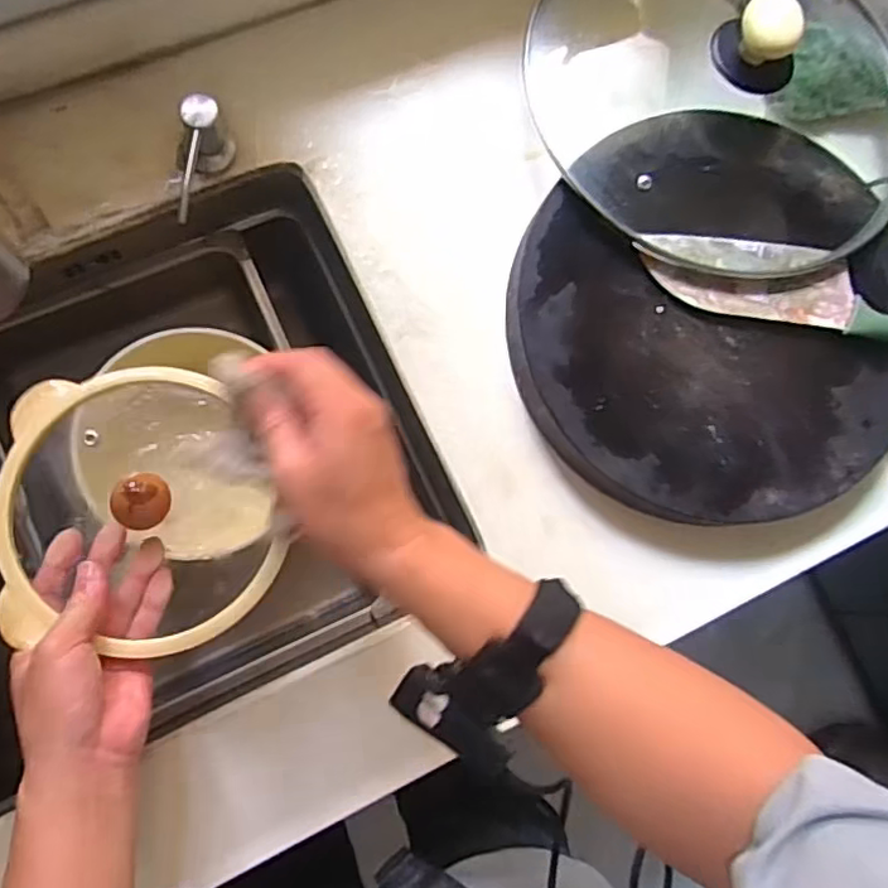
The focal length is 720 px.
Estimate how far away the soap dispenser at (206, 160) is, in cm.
54.2
